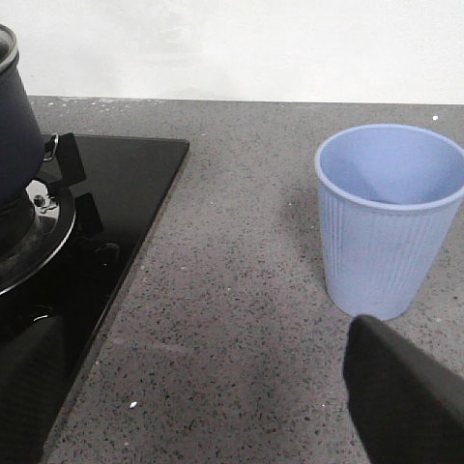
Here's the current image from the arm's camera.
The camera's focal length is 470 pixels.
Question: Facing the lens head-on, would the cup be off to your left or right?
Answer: left

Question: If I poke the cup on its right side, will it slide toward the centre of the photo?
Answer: yes

